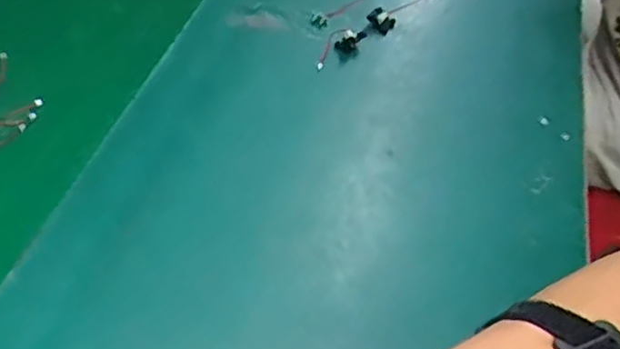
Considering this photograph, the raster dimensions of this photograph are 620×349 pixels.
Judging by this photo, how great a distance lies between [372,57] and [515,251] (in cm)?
20.9

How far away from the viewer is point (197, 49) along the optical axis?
0.56 metres

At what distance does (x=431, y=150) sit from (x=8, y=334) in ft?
1.03

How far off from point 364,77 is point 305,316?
8.19 inches

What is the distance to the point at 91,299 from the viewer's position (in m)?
0.40

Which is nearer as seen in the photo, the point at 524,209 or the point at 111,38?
the point at 524,209

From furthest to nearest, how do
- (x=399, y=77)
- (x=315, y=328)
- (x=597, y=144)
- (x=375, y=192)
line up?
(x=597, y=144), (x=399, y=77), (x=375, y=192), (x=315, y=328)

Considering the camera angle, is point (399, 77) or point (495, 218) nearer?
point (495, 218)

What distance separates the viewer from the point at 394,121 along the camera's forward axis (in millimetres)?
523

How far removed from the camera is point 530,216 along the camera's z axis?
0.47 m

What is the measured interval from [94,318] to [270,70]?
0.26 metres

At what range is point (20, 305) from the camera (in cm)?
38.3

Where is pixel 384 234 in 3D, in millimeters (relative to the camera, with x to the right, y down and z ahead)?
(53, 44, 492)

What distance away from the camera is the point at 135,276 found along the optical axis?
0.43m

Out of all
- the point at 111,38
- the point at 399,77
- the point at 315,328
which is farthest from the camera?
the point at 111,38

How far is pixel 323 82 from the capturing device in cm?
55.9

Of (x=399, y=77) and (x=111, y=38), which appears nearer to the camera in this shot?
(x=399, y=77)

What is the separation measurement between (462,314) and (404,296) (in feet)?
0.13

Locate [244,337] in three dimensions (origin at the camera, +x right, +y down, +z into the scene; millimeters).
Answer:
(-44, 109, 446)

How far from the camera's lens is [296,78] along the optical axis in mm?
562

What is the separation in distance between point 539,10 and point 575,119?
16.3cm

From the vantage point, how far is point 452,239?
48.6 centimetres

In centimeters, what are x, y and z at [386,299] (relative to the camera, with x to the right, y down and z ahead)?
(5.3, 8.8, 47.6)
